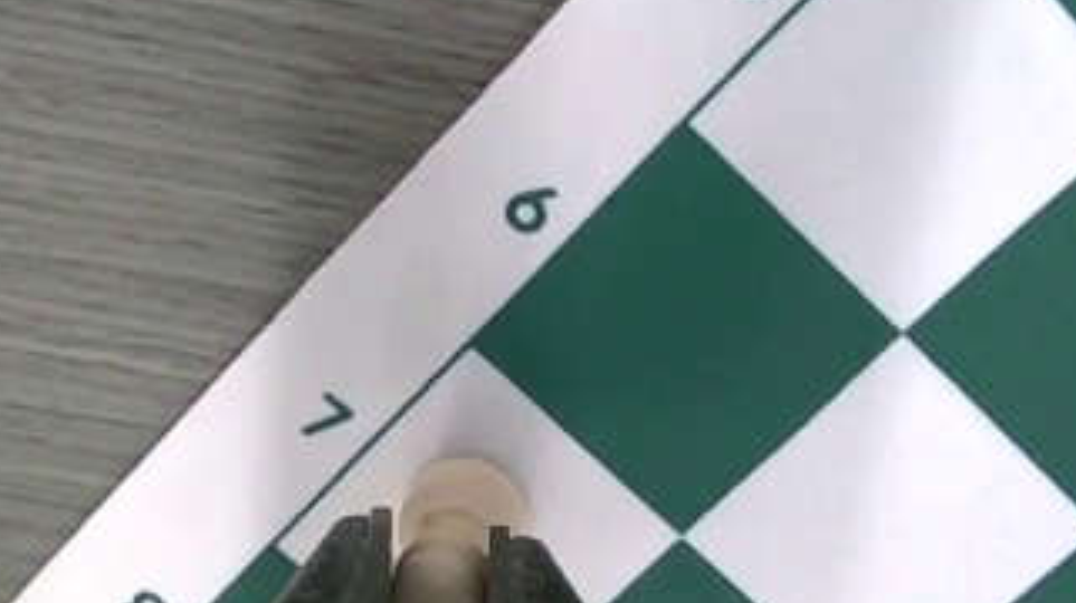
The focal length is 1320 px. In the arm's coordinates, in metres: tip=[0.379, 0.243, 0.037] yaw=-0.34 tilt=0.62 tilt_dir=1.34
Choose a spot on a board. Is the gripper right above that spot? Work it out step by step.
Board: at (967, 286)
Spot straight below the gripper: (436, 562)
Gap right in the picture ~ 0.060 m
Gap up in the picture ~ 0.030 m
Picture right, in the arm's axes = (cos(yaw), sin(yaw)) = (cos(-0.34), sin(-0.34)) = (0.943, -0.333)
Picture up, in the arm's axes = (-sin(yaw), cos(yaw)) = (0.333, 0.943)
Move = gap right * picture right + gap up * picture up = 0.060 * (0.943, -0.333) + 0.030 * (0.333, 0.943) = (0.067, 0.008) m
Target = tip + move = (0.379, 0.243) + (0.067, 0.008) = (0.446, 0.251) m
Distance to move = sqrt(0.067**2 + 0.008**2) = 0.067 m
Lined up (within 0.02 m)? 0.067 >= 0.02, so no
